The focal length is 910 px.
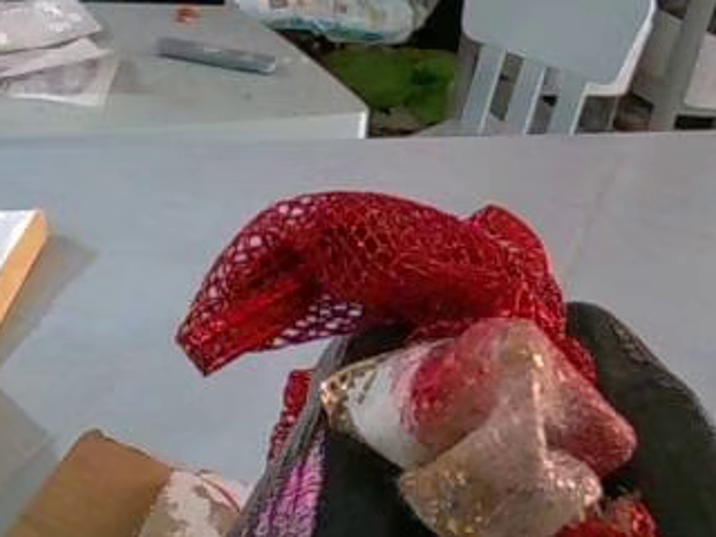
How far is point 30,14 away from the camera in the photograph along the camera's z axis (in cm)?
130.3

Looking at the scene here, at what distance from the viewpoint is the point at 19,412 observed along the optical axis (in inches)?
10.19

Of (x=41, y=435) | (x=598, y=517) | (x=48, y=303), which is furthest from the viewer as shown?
(x=48, y=303)

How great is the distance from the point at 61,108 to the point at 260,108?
0.831 feet

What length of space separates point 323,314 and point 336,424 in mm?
13

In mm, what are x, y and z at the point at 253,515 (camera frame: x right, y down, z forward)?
(-8, 18, 66)

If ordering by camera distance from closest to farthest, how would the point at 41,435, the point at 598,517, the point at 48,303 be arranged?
the point at 598,517, the point at 41,435, the point at 48,303

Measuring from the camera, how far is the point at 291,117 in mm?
1214

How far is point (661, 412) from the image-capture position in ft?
0.224

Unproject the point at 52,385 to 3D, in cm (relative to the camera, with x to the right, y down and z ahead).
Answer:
(-9.0, 3.5, 27.2)

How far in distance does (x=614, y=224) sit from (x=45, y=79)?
90.8cm

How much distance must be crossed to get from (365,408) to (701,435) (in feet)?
0.083

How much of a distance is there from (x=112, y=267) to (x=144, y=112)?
86.5 cm

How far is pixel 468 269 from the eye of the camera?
73 millimetres

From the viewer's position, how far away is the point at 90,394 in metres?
0.271

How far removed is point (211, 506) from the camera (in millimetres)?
221

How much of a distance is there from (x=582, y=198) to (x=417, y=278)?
0.424m

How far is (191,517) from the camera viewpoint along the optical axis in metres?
0.215

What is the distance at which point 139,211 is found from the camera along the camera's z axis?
369 millimetres

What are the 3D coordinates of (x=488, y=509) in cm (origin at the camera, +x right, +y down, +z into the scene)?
(0.9, 1.6, 6.0)

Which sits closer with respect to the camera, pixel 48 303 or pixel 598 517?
pixel 598 517

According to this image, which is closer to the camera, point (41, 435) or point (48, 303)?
point (41, 435)
